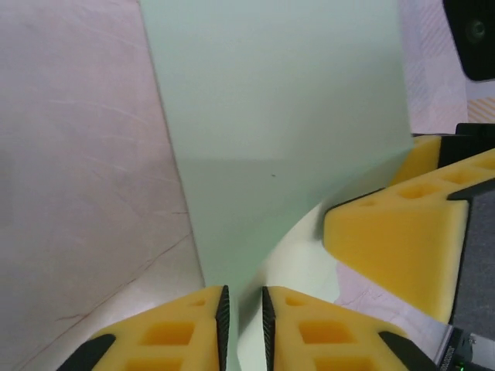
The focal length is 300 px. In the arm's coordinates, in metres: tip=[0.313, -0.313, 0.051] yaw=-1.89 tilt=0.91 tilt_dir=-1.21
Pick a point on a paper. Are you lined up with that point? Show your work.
Paper: pixel (278, 116)
Spot straight below the gripper: (184, 282)
Offset right in the image ≈ 0.048 m
Offset up in the image ≈ 0.073 m
Image right, in the arm's axes = (cos(yaw), sin(yaw)) = (cos(-1.89), sin(-1.89)) = (-0.314, -0.949)
Image up, in the arm's axes = (-sin(yaw), cos(yaw)) = (0.949, -0.314)
Move = offset right * image right + offset up * image up = 0.048 * (-0.314, -0.949) + 0.073 * (0.949, -0.314) = (0.054, -0.068) m
Goal = tip + move = (0.313, -0.313) + (0.054, -0.068) = (0.367, -0.381) m
Distance to move = sqrt(0.054^2 + (-0.068)^2) = 0.087 m
Lined up (within 0.02 m)? 0.087 >= 0.02, so no
